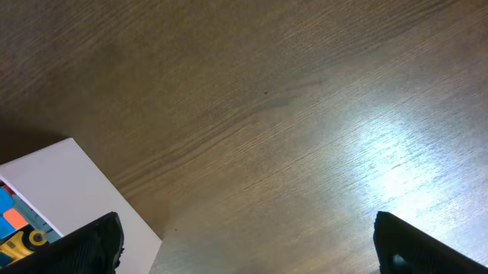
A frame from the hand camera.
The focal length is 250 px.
Measured sideways from the fingers, the position of the box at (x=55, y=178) is 20.2 centimetres to the left.
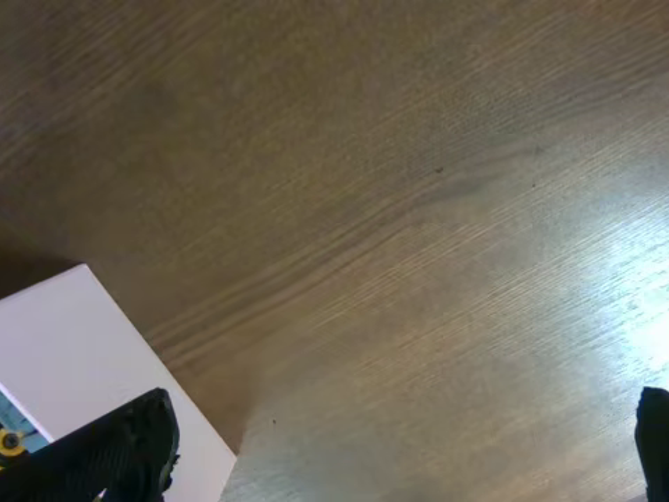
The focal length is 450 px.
Measured sideways from the fingers, the position of the box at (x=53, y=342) is 19.8 centimetres to the left.
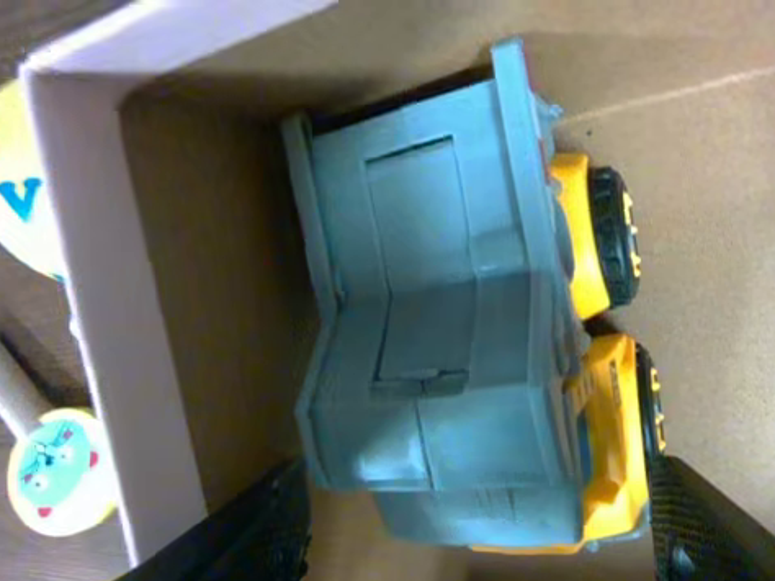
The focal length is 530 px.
Measured sideways from the fingers, the position of the yellow ball at (x=8, y=197) is 12.0 centimetres to the left.
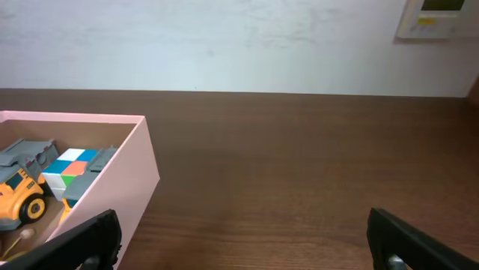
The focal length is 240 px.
Measured sideways from the fingers, the position of the box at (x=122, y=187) is 11.9 centimetres to the left.
